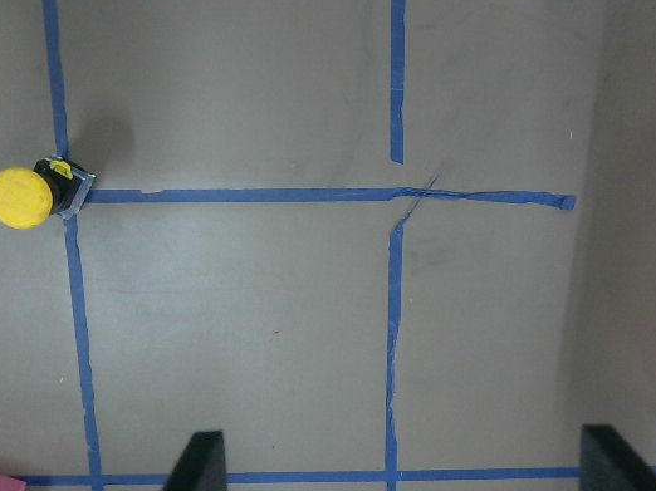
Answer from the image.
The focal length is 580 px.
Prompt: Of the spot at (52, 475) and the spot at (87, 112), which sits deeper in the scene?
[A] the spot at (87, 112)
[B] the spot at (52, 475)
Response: [B]

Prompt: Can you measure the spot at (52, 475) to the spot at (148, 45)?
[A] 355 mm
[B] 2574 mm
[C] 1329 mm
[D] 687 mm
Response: [A]

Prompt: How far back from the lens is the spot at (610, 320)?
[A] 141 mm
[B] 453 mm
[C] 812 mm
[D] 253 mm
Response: [B]

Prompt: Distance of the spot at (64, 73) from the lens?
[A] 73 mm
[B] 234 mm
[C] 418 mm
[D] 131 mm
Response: [C]

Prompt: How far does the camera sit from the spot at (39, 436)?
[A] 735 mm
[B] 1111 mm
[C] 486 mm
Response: [C]

